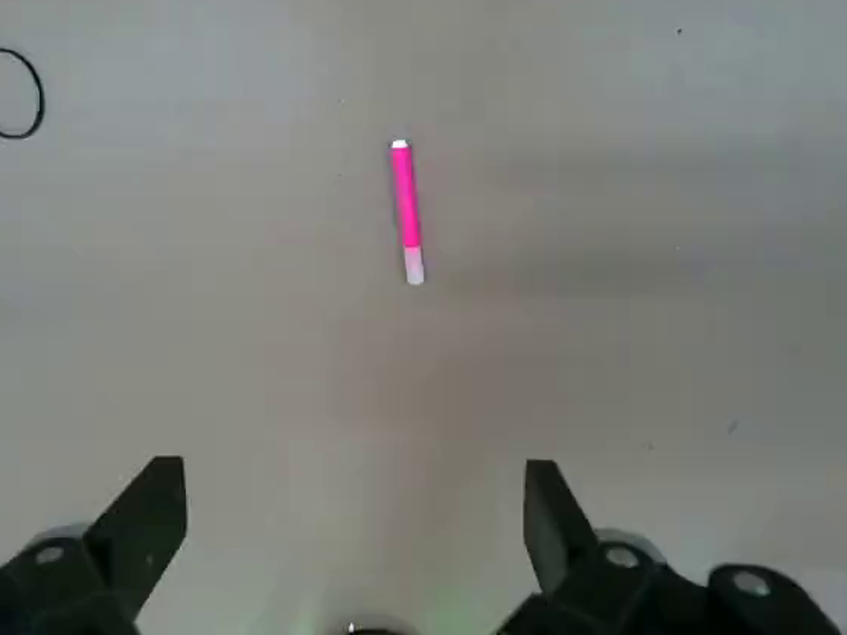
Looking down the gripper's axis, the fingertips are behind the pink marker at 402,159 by 0.386m.
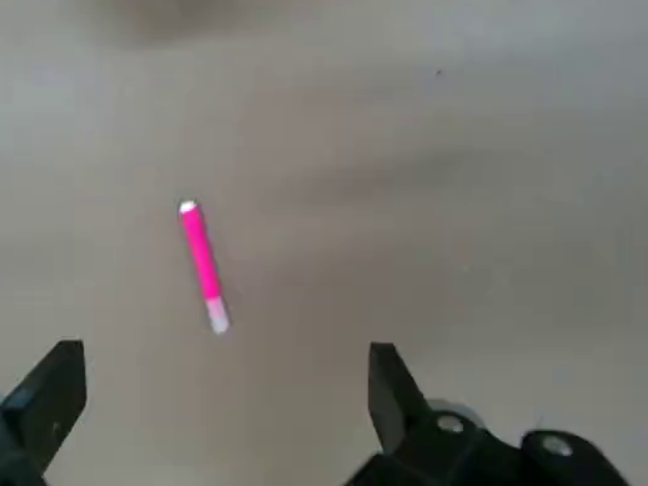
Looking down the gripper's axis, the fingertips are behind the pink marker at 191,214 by 0.292m.
